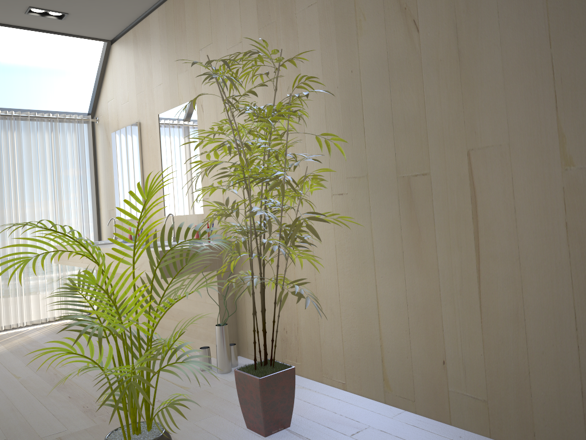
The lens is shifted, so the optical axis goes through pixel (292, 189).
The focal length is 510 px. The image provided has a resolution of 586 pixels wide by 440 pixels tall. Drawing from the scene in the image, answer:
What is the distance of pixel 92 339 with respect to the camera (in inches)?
167

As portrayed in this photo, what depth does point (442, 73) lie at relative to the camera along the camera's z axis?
7.08 feet

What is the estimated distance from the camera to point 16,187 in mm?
4868

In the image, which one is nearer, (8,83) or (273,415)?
(273,415)

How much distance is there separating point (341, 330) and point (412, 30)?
5.06ft

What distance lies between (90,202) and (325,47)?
3.62 meters

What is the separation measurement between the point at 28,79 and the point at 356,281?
14369 millimetres

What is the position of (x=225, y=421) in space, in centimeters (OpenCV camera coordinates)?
(-32, 109, 239)

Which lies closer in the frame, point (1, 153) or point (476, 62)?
point (476, 62)

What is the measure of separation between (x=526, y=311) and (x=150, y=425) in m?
1.46

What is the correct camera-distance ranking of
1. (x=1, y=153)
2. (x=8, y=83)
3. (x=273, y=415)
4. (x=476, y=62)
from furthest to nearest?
1. (x=8, y=83)
2. (x=1, y=153)
3. (x=273, y=415)
4. (x=476, y=62)

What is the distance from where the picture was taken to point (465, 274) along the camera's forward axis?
2108mm

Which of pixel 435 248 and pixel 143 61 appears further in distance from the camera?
pixel 143 61

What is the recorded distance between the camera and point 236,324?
345 cm

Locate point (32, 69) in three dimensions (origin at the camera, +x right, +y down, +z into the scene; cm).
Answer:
(-731, -337, 1424)

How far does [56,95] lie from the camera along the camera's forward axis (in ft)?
47.4

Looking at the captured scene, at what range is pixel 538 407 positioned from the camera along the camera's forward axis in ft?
6.21

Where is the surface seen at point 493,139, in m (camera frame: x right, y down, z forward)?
(0.79, -0.20, 1.99)

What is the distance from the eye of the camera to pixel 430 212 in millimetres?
2232

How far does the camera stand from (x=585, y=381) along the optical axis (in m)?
1.76

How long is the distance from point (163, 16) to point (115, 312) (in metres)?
2.96

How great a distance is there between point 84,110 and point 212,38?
1249 centimetres

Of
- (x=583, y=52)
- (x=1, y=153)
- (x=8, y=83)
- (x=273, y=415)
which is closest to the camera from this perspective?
(x=583, y=52)
